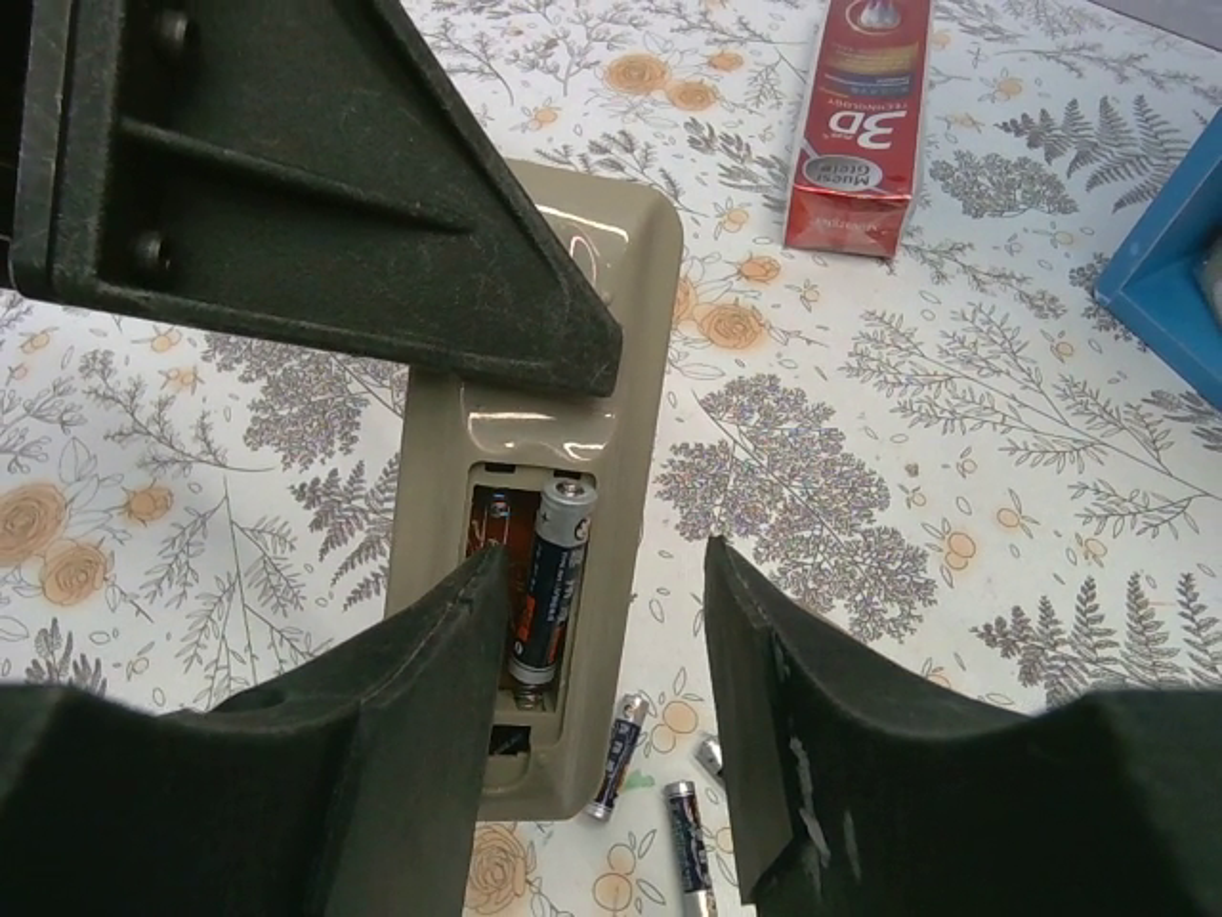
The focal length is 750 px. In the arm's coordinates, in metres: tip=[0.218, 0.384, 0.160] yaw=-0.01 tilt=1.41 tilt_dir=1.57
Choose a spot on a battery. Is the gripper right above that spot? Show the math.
Battery: at (634, 707)
Spot straight below the gripper: (604, 563)
Offset right in the image ≈ 0.000 m
Offset up in the image ≈ 0.005 m (as if seen from straight overhead; perspective puts the point's pixel below the landing spot)
Image right, in the arm's axes = (cos(yaw), sin(yaw)) = (cos(-0.01), sin(-0.01)) = (1.000, -0.010)
Image up, in the arm's axes = (-sin(yaw), cos(yaw)) = (0.010, 1.000)
Move = offset right × image right + offset up × image up = 0.000 × (1.000, -0.010) + 0.005 × (0.010, 1.000) = (0.000, 0.005) m
New position = tip + move = (0.218, 0.384) + (0.000, 0.005) = (0.218, 0.389) m
Length of the move = √(0.000² + 0.005²) = 0.005 m
Lined up (within 0.02 m)? 0.005 < 0.02, so yes
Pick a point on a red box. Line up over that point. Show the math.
Red box: at (860, 142)
Spot straight below the gripper: (604, 563)
Offset right in the image ≈ 0.113 m
Offset up in the image ≈ 0.262 m
Image right, in the arm's axes = (cos(yaw), sin(yaw)) = (cos(-0.01), sin(-0.01)) = (1.000, -0.010)
Image up, in the arm's axes = (-sin(yaw), cos(yaw)) = (0.010, 1.000)
Move = offset right × image right + offset up × image up = 0.113 × (1.000, -0.010) + 0.262 × (0.010, 1.000) = (0.116, 0.261) m
New position = tip + move = (0.218, 0.384) + (0.116, 0.261) = (0.334, 0.645) m
Length of the move = √(0.116² + 0.261²) = 0.286 m
Already lined up (within 0.02 m)? 0.286 ≥ 0.02, so no
